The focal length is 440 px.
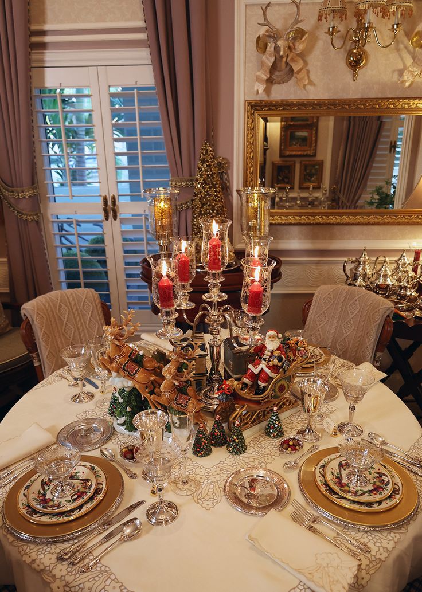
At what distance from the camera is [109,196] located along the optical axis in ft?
10.4

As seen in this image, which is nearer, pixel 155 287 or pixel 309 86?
pixel 155 287

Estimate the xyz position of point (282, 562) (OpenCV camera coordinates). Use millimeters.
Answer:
(152, 563, 928)

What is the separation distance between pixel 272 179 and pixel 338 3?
103 cm

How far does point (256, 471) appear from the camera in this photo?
1207 mm

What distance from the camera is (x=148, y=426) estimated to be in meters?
1.13

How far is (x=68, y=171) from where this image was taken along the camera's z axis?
3.10m

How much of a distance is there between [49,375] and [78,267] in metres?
1.52

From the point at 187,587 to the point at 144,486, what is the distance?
0.32 meters

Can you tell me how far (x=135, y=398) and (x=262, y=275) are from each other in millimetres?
545

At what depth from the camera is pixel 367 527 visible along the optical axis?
3.35 feet

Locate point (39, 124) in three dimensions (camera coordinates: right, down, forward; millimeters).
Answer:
(-1190, -1192, 3055)

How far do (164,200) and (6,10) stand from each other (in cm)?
164

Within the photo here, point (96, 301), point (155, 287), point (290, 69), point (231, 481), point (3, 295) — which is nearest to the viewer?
point (231, 481)

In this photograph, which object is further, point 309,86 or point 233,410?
point 309,86

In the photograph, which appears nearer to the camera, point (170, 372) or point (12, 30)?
point (170, 372)

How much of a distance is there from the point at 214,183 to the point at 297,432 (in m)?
1.84

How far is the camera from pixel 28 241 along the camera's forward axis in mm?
3160

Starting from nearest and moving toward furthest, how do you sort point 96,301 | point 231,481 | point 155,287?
1. point 231,481
2. point 155,287
3. point 96,301

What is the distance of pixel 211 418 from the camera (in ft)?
4.73

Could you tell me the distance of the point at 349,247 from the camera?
307 centimetres

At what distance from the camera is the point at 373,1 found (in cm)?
227

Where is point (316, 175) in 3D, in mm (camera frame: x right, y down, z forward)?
(703, -800, 2918)
